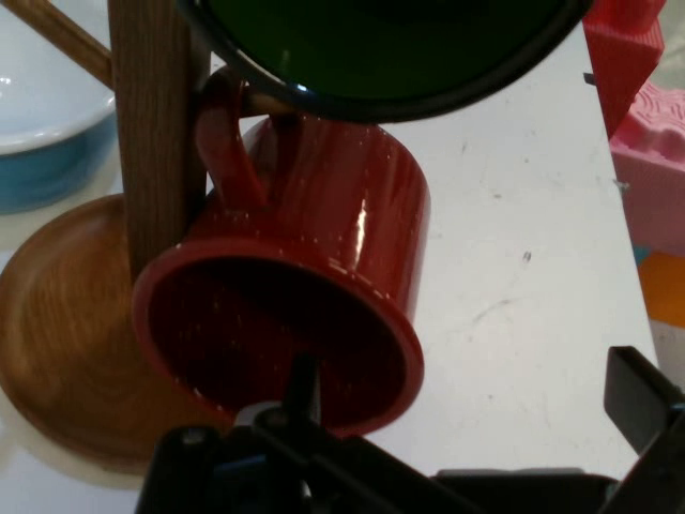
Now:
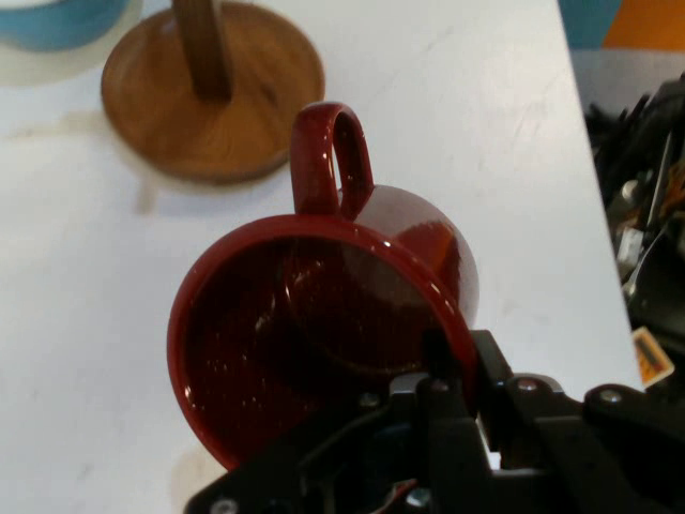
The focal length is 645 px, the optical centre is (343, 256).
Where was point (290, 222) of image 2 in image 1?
moved
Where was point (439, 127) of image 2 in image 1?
[482, 446]
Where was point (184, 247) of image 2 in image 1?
out of view
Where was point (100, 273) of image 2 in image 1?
out of view
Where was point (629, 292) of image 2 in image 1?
out of view
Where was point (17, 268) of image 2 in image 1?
out of view
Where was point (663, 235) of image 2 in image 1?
out of view
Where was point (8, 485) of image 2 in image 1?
out of view
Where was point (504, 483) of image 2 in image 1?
on the gripper
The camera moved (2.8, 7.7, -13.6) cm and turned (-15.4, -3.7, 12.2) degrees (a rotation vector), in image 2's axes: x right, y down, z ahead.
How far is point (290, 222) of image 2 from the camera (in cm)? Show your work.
In image 1: it moved, so can't triangulate
Depth by eye ≈ 16.5 cm
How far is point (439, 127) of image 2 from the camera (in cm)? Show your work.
In image 1: (482, 446)
Lens distortion: small
Corrected for the turn = (482, 446) rotated by (15.4, 3.7, -12.2) degrees = (539, 233)
Disparity in y = 233 - 127 = 106 px
Pixels from centre = 233 - 256 = -23 px
Depth = (focal length * move down - pixels from centre * move ahead) / disparity = (645 * 7.7 - (-23) * (-13.6)) / 106 = (4966.5 - 312.8) / 106 = 4653.7 / 106 = 43.9 cm
